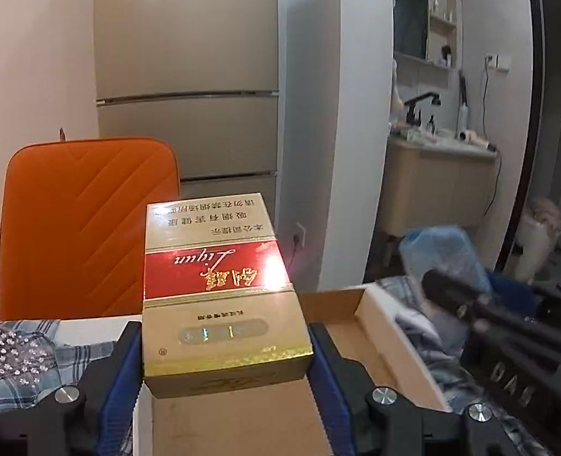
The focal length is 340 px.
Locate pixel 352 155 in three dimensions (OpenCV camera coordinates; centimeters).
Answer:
(27.2, -26.8, 123.2)

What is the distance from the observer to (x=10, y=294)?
0.481m

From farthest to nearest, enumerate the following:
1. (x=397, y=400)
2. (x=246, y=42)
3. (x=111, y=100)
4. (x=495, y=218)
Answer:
(x=495, y=218) > (x=246, y=42) > (x=111, y=100) > (x=397, y=400)

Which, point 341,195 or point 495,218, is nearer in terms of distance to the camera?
point 341,195

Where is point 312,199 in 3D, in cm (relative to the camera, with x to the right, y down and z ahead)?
(13.4, -11.8, 140.4)

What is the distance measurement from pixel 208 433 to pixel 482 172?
1.797 meters

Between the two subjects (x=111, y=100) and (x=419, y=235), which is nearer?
(x=419, y=235)

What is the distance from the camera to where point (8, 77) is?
38.08 inches

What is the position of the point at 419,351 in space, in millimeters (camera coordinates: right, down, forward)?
(155, 129, 329)

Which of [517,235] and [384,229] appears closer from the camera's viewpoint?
[384,229]

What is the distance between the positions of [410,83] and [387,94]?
2.269 feet

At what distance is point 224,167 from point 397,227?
0.866 metres

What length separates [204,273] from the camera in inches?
4.84

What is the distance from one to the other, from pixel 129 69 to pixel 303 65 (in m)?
0.779

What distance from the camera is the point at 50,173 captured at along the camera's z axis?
47.1cm

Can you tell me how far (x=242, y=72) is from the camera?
2.930ft

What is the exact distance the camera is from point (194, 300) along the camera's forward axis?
11.4 centimetres

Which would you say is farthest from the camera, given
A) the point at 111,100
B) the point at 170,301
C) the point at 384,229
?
the point at 384,229

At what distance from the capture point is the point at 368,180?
1.301 meters

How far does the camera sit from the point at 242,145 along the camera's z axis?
0.978 m

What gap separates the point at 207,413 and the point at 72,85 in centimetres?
138.1

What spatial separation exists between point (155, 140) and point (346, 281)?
116.2 centimetres

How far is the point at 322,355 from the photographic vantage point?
0.099m
